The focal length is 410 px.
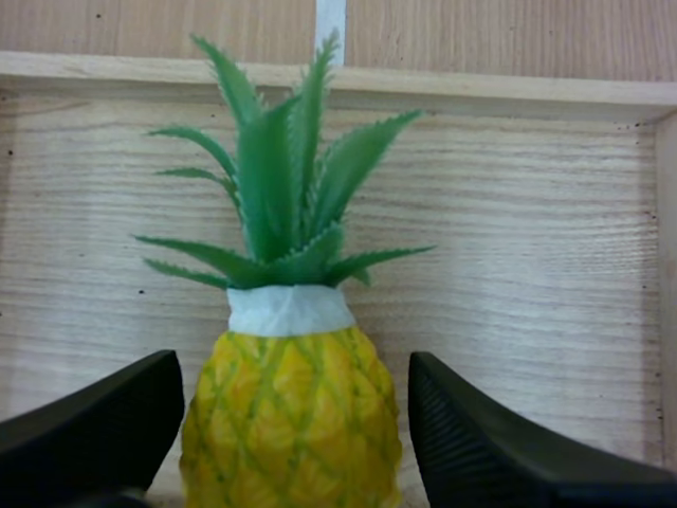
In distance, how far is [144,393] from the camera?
0.318 ft

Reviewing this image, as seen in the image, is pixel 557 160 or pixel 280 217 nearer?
pixel 280 217

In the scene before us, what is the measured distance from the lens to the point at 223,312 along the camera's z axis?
0.476 ft

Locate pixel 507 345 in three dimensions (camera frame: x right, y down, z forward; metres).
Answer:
(0.058, 0.031, 0.144)

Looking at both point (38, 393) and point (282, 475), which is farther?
point (38, 393)

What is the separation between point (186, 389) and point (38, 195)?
9.0 centimetres

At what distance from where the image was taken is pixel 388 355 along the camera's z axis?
14.4 centimetres

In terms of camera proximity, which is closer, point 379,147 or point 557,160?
point 379,147

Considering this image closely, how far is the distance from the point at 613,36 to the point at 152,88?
0.581ft

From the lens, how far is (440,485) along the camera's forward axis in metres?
0.088

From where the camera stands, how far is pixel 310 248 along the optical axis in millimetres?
92

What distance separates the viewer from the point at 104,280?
146 millimetres

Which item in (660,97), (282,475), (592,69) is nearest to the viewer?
(282,475)

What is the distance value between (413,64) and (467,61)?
0.070 ft

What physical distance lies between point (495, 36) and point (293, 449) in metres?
0.165

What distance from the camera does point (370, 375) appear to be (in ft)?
0.330

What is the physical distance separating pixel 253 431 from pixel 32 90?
147 mm

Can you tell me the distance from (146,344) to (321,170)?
9.4 cm

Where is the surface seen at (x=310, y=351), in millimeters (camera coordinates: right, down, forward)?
(-7, 21, 93)

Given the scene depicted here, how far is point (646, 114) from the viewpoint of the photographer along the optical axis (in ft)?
0.468

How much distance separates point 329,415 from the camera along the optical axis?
3.48 inches

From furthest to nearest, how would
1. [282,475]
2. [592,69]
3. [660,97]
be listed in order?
[592,69] > [660,97] > [282,475]

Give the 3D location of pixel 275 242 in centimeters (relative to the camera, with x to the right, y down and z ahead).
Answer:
(-1.5, -0.4, 9.6)
